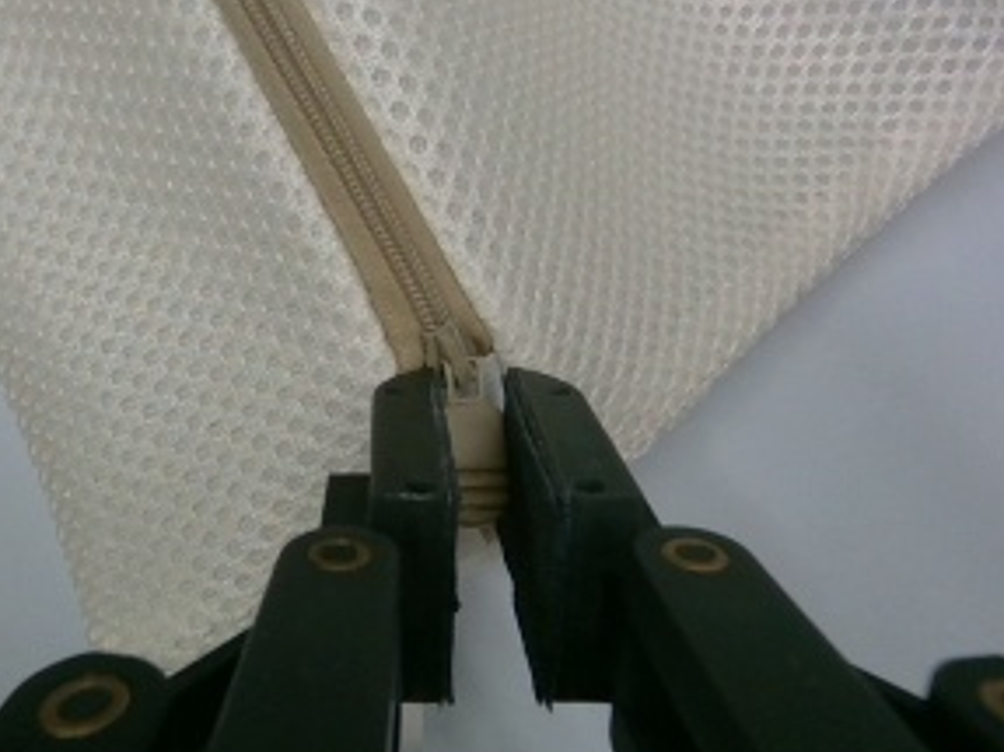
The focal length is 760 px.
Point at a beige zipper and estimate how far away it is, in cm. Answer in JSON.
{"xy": [435, 327], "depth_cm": 10.0}
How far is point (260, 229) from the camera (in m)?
0.104
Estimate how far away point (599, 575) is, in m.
0.074
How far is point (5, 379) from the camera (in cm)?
12.6
